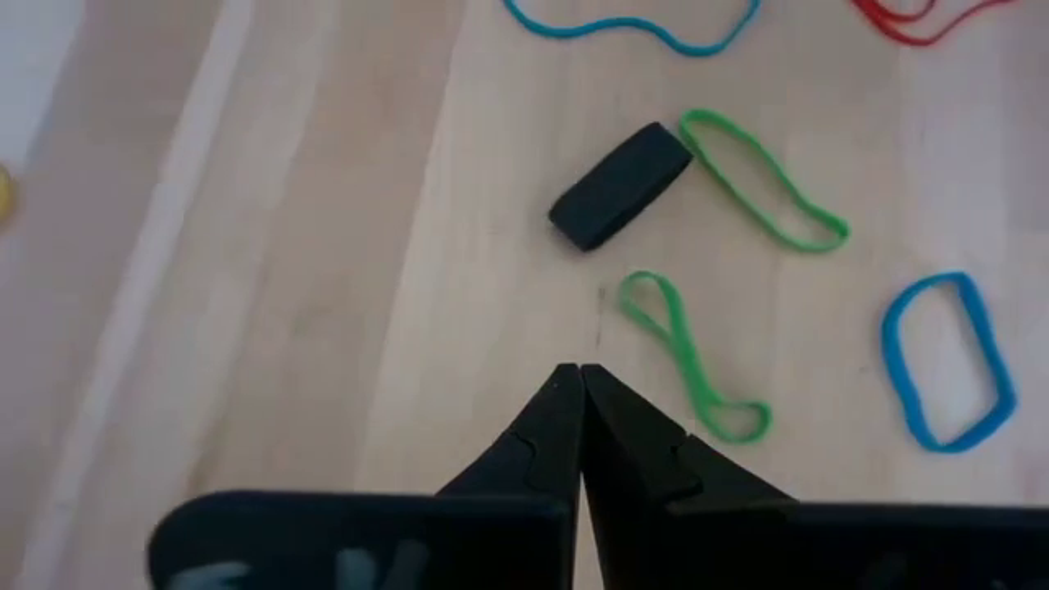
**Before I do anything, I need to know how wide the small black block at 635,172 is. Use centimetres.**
2.3

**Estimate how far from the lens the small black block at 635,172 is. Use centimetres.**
19.1

